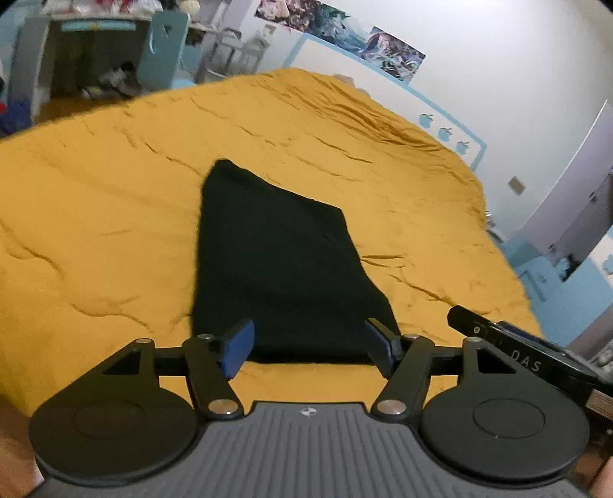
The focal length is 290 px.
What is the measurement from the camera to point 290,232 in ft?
1.50

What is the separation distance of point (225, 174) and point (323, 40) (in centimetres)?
178.6

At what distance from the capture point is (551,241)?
1642mm

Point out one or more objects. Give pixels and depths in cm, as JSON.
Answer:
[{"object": "mustard-yellow bedspread", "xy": [96, 215], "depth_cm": 30.4}, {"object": "black garment", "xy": [276, 261], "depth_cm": 39.1}]

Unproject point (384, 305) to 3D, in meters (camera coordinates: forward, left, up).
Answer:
(0.413, -0.111, -0.079)

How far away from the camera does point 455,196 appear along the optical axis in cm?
148.1

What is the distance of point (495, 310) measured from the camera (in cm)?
69.4

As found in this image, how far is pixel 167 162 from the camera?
1.554 feet

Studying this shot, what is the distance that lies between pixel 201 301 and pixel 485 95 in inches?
88.68

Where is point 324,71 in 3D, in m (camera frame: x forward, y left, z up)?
(1.744, -0.103, 1.287)

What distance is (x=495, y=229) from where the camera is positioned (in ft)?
5.92

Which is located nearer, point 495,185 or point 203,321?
point 203,321

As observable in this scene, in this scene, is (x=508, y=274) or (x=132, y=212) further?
(x=508, y=274)

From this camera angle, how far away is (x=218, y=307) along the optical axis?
0.958 feet

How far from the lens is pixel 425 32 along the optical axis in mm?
1441

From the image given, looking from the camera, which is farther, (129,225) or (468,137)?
(468,137)

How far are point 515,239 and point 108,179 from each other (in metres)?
2.69

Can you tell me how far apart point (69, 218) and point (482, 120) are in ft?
7.65
